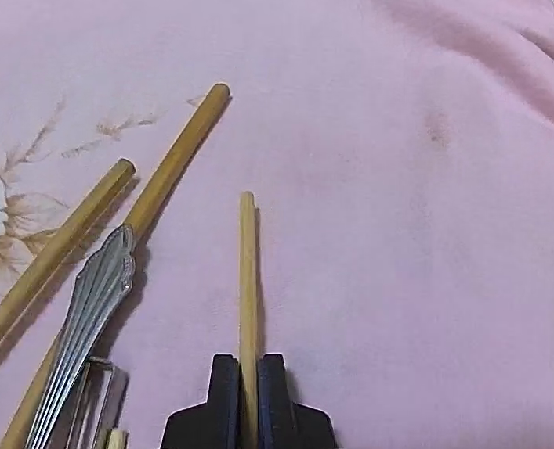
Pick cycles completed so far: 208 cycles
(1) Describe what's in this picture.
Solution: A black gripper holds a thin pale wooden stick over a pink cloth, with more wooden sticks and a fluted silver utensil handle lying to the left.
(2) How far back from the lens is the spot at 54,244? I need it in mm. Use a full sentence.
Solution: Relative to the camera, the spot at 54,244 sits at a depth of 156 millimetres.
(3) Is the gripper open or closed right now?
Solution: Closed on a stick
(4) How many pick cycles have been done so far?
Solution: 208 pick cycles have been completed so far.
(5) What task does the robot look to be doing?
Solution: Picking up or placing a wooden stick
